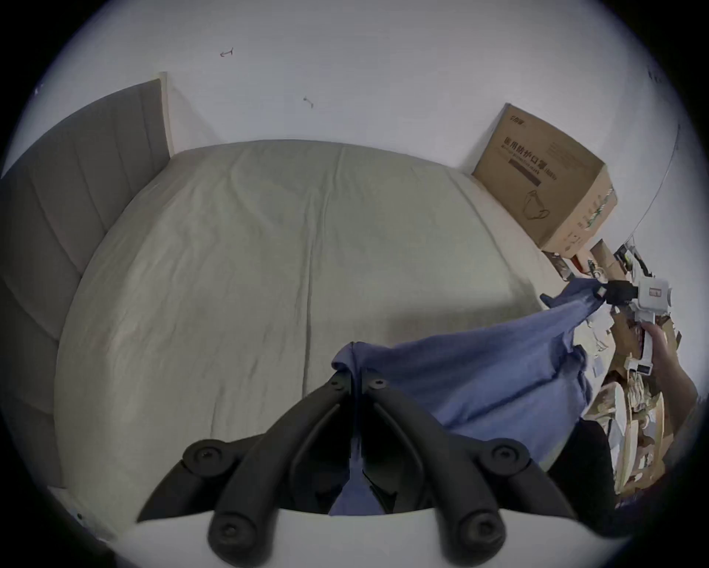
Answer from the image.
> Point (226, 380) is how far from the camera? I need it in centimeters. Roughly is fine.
20 cm
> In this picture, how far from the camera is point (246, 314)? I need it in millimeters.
261 mm
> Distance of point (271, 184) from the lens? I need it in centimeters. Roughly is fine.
46 cm
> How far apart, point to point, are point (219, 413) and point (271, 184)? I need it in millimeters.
491 mm
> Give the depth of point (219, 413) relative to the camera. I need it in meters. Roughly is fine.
0.18 m
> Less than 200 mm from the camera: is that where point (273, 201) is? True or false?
false
